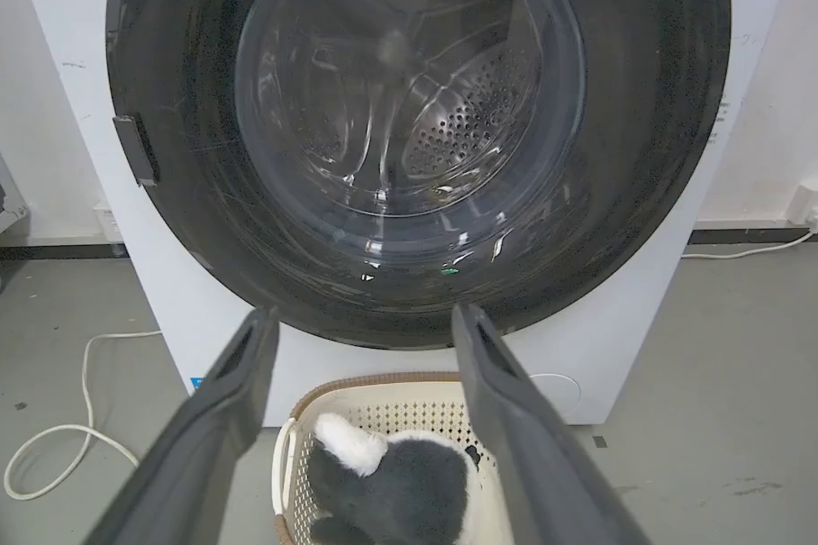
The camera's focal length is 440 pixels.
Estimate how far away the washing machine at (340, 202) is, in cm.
44.1
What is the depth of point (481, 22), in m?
0.37
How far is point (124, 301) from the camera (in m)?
1.00
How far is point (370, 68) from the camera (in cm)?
39.8
